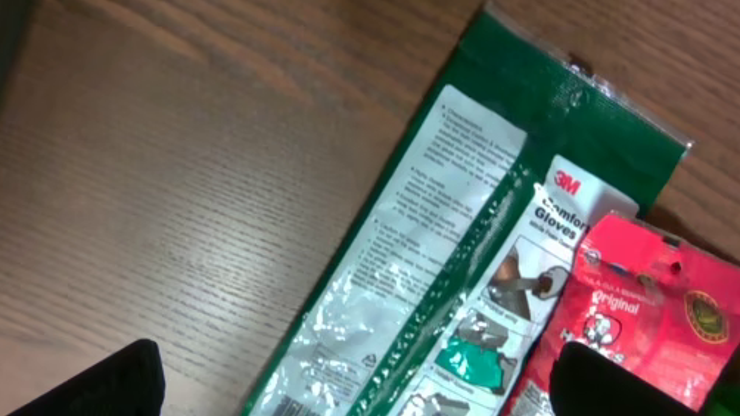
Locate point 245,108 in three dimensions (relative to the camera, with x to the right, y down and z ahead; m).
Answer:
(-0.065, -0.052, 0.248)

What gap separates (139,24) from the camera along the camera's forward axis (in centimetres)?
23.5

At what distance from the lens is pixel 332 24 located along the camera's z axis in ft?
0.79

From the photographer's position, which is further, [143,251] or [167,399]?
[167,399]

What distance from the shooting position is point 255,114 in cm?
24.9

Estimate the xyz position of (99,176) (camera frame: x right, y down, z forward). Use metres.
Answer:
(-0.146, -0.017, 0.251)

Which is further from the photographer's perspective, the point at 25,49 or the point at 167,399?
the point at 167,399

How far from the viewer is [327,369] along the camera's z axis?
0.900ft

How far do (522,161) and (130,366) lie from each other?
21.5cm

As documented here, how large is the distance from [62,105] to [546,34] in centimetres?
25.5

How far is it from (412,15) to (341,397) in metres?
0.21

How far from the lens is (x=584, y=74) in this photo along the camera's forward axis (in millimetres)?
255

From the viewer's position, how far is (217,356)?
280mm

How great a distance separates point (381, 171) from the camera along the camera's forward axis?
26.0 cm

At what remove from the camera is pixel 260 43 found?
0.24m

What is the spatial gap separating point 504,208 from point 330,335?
0.389 feet

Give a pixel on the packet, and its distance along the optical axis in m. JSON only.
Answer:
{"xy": [470, 227], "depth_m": 0.258}

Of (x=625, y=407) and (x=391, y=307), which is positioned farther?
(x=391, y=307)
